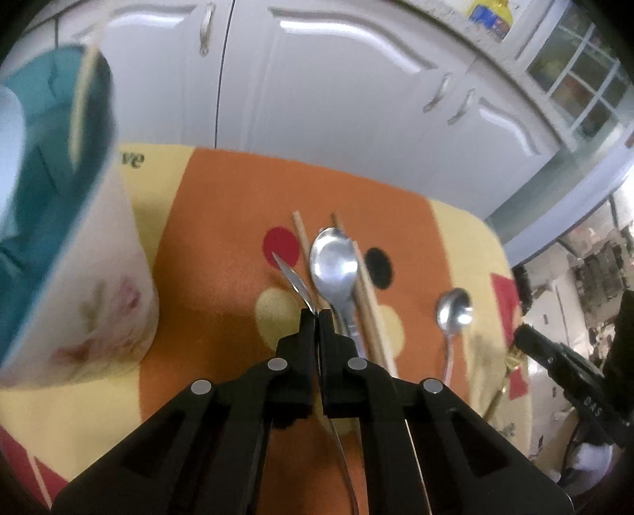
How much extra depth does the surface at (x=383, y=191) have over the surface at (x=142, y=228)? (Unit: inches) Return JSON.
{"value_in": 3.7}
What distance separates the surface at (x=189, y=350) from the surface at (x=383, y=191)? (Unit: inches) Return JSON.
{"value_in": 9.0}
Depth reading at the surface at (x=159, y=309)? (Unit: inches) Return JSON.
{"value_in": 5.2}
